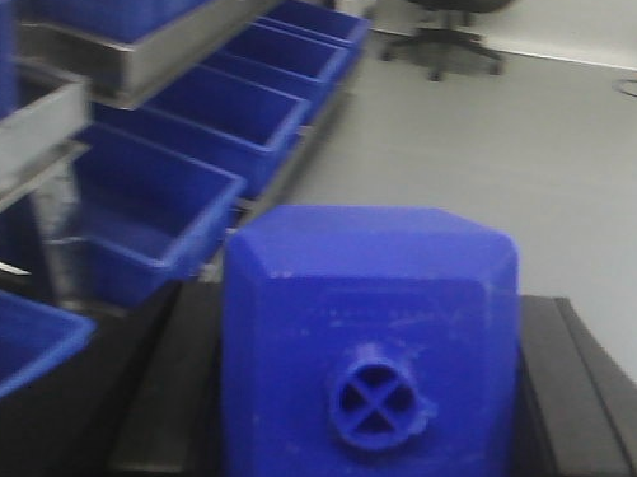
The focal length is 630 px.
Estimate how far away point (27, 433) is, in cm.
7.1
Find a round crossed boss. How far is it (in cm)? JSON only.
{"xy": [379, 406], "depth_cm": 8.7}
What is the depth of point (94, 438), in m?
0.074
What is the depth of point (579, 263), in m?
1.789
